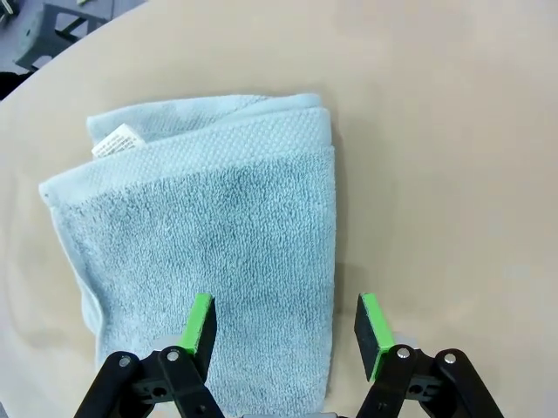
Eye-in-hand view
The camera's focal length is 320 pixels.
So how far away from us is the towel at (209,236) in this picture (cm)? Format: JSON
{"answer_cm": 14.5}
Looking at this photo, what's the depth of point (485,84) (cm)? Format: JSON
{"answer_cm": 13.2}
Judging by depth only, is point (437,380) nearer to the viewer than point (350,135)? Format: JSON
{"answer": true}
